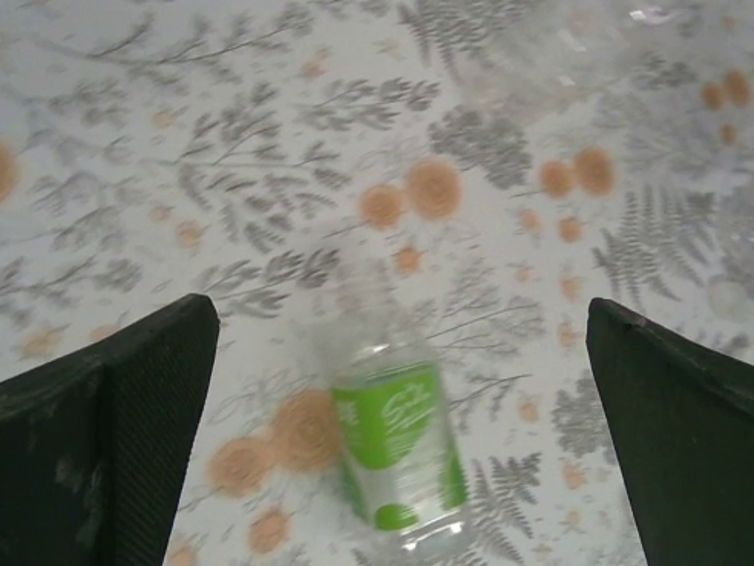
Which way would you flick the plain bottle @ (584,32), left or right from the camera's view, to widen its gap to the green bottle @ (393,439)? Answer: right
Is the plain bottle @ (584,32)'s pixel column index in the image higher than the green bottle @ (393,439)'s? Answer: yes
